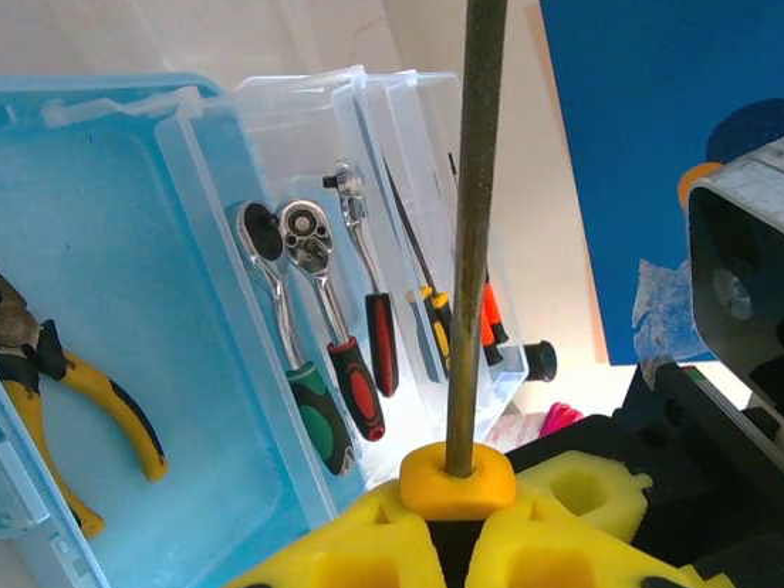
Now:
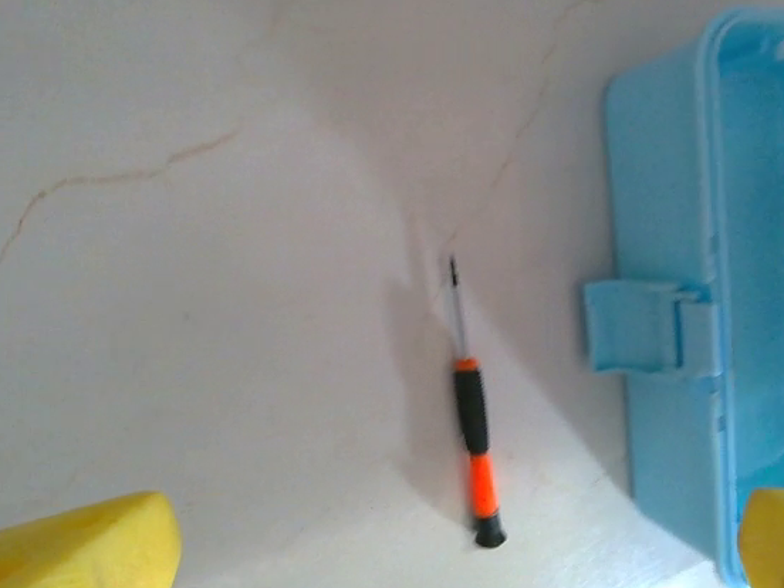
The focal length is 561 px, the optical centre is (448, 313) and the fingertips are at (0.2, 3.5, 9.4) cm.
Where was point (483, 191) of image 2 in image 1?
out of view
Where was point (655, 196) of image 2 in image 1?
out of view
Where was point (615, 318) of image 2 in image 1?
out of view
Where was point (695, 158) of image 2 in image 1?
out of view
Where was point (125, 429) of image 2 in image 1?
out of view
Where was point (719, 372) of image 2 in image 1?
[44, 517]
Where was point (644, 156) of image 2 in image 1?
out of view
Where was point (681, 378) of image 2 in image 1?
[23, 530]
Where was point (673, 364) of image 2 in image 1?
[3, 519]
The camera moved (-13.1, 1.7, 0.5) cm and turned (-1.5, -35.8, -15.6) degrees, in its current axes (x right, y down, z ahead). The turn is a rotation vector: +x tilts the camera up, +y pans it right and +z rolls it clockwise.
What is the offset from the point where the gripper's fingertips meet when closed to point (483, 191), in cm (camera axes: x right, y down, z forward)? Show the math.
Same point in image 1: out of view, so can't triangulate
Depth by eye ≈ 26.3 cm
Right of the camera = (x - centre x) * depth / focal length = (483 - 448) * 26.3 / 561 = 1.6 cm
Down from the camera = (y - centre y) * depth / focal length = (191 - 313) * 26.3 / 561 = -5.7 cm
From the fingertips = (right, down, depth) - fingertips = (1.6, -5.7, 26.3) - (0.2, 3.5, 9.4) = (1.4, -9.2, 16.9) cm
Is that point where the fingertips would close? no
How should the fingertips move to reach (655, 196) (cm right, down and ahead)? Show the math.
Same point in image 1: out of view, so can't triangulate
Depth by eye ≈ 25.8 cm
Right of the camera = (x - centre x) * depth / focal length = (655 - 448) * 25.8 / 561 = 9.5 cm
Down from the camera = (y - centre y) * depth / focal length = (196 - 313) * 25.8 / 561 = -5.4 cm
From the fingertips = (right, down, depth) - fingertips = (9.5, -5.4, 25.8) - (0.2, 3.5, 9.4) = (9.3, -8.9, 16.4) cm
Is that point where the fingertips would close? no
